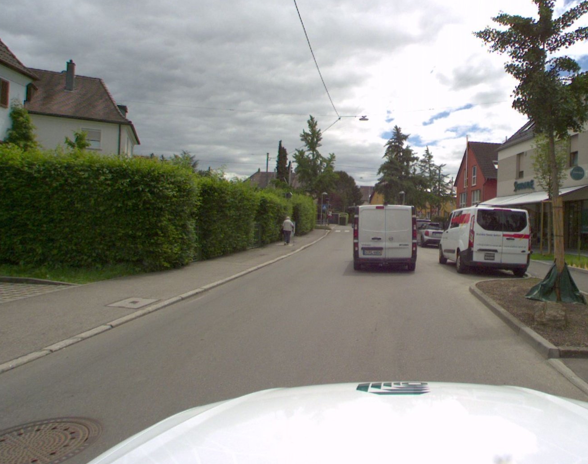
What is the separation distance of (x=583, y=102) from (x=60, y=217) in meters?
11.2

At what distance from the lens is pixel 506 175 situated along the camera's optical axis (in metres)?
29.1

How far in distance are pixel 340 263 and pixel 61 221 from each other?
779 centimetres

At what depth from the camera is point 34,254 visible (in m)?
11.0

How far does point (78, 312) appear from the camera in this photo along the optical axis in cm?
739

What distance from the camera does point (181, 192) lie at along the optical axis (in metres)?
12.3

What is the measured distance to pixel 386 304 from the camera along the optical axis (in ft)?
24.1

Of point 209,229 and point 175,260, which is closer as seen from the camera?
point 175,260

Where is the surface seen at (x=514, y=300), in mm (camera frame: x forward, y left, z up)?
(7000, -3835, -1193)

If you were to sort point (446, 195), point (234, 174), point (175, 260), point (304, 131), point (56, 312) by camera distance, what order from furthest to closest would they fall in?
point (446, 195) → point (304, 131) → point (234, 174) → point (175, 260) → point (56, 312)

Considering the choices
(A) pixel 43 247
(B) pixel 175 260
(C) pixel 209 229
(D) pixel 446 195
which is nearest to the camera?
(A) pixel 43 247

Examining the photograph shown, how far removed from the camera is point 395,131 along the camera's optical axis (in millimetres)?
53175

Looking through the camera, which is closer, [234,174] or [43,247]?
[43,247]

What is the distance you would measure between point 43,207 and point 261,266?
5779 mm

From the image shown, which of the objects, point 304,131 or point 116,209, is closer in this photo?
point 116,209

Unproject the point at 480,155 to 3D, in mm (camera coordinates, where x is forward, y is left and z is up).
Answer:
(42098, -19371, 7896)

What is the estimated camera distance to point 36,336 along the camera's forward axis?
20.3ft

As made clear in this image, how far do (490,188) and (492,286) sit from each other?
34878 millimetres

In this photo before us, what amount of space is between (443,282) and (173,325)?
5.94m

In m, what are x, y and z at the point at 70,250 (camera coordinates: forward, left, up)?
(11.07, 4.80, -0.37)

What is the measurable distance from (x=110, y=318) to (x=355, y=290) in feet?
14.0

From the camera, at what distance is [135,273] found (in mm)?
11380

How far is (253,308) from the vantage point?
25.1 ft
